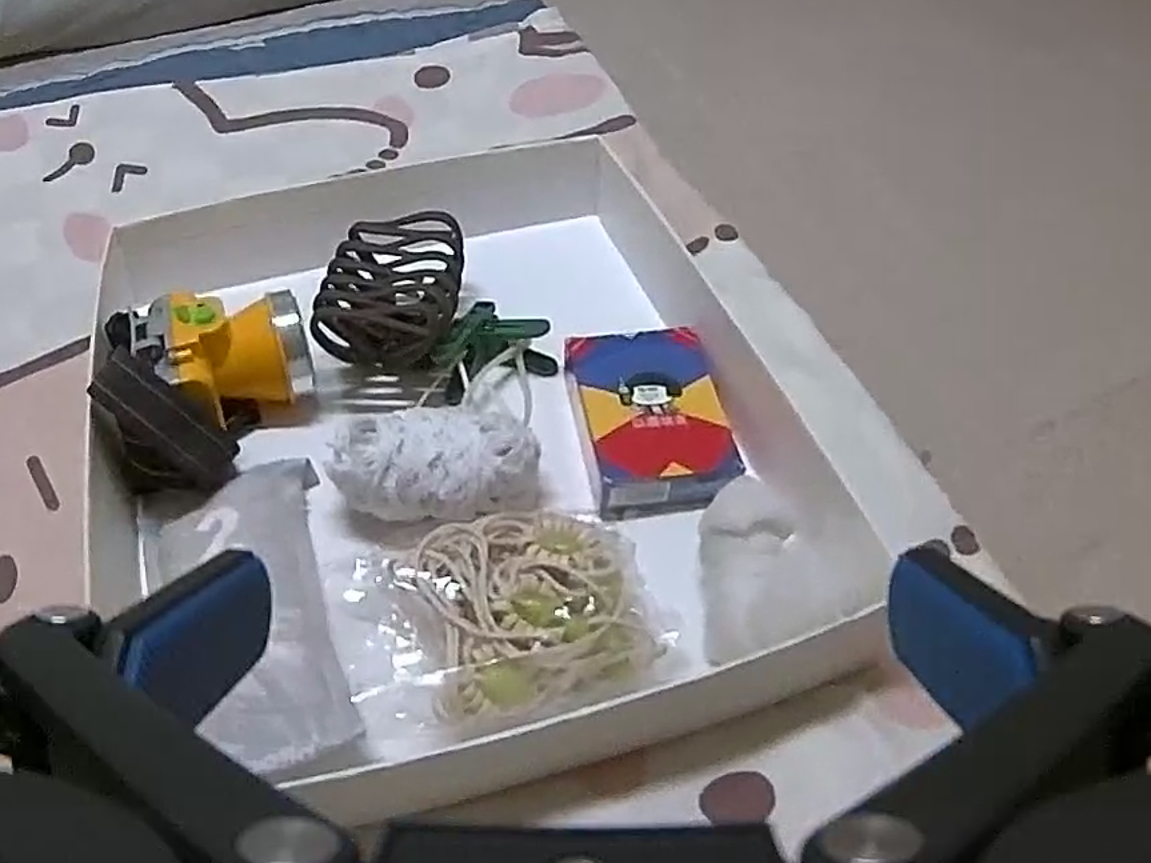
Give me the width of the red-blue-yellow card pack at (655, 436), please. Use centimetres.
Answer:
Edge to edge, the red-blue-yellow card pack at (655, 436) spans 5.9 cm.
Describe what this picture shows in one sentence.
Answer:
A gripper with two blue-padded fingers is over a shallow white box holding a yellow headlamp, bundles of cord, a colourful card box and several other small items, set on a patterned cloth.
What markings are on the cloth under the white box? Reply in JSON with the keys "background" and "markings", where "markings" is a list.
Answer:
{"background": "white and pink", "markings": ["pink spots", "dark brown spots", "dark brown lines"]}
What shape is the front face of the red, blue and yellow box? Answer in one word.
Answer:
Rectangular
Checking: how far is the yellow headlamp at (228, 356) from my camera right now? Use centimetres.
Answer:
The image puts the yellow headlamp at (228, 356) at a depth of 40.7 cm.
